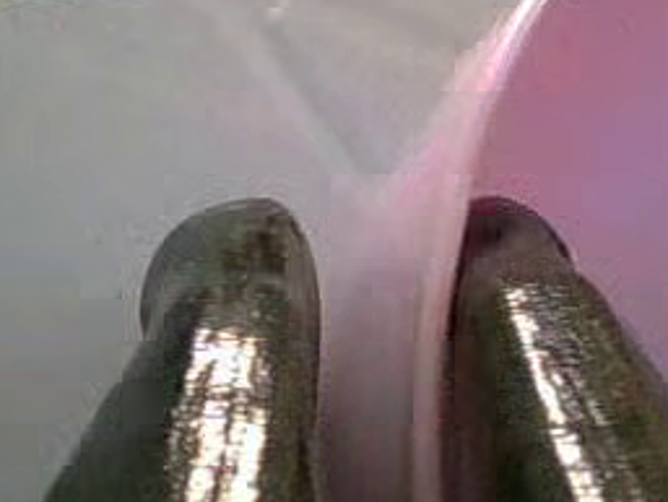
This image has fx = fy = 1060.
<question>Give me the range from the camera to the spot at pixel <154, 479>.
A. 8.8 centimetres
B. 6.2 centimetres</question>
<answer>B. 6.2 centimetres</answer>
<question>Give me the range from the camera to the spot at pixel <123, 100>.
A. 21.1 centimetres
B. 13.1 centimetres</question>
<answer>B. 13.1 centimetres</answer>
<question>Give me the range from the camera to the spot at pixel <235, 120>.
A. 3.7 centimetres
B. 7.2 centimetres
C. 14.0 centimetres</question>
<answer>C. 14.0 centimetres</answer>
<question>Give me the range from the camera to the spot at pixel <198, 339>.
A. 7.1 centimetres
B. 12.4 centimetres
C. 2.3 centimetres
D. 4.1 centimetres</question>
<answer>A. 7.1 centimetres</answer>
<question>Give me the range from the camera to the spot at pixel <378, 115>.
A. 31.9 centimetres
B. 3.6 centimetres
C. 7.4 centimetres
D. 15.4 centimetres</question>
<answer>D. 15.4 centimetres</answer>
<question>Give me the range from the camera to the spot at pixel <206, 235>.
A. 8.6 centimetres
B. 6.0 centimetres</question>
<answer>A. 8.6 centimetres</answer>
